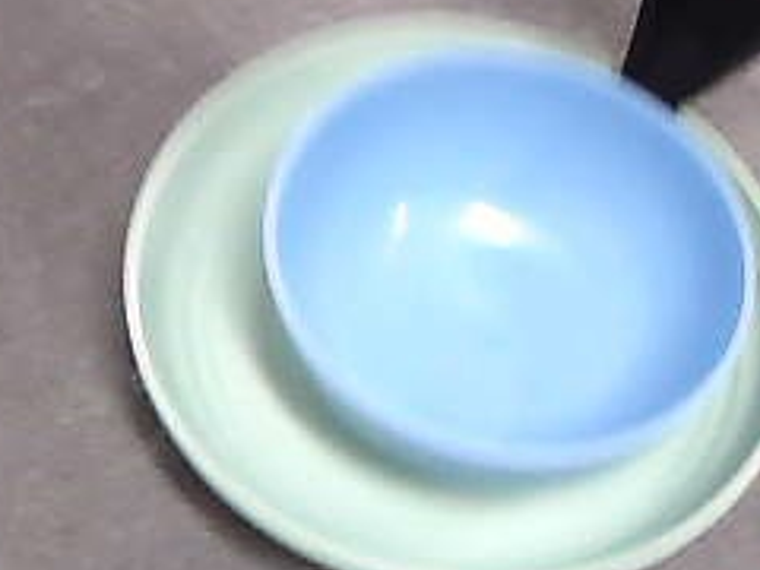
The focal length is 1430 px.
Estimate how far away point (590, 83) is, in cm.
47.0
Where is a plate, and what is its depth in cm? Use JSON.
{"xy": [229, 391], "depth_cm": 43.9}
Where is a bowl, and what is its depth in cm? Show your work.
Pixel: (498, 264)
Opposite edges: (267, 261), (752, 261)
Apparent size = 752 - 267 = 485 px
True size ≈ 14.7 cm
Depth = focal length * true size / apparent size = 1430 * 14.7 / 485 = 43.3 cm
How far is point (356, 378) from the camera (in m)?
0.439
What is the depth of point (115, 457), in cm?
43.7
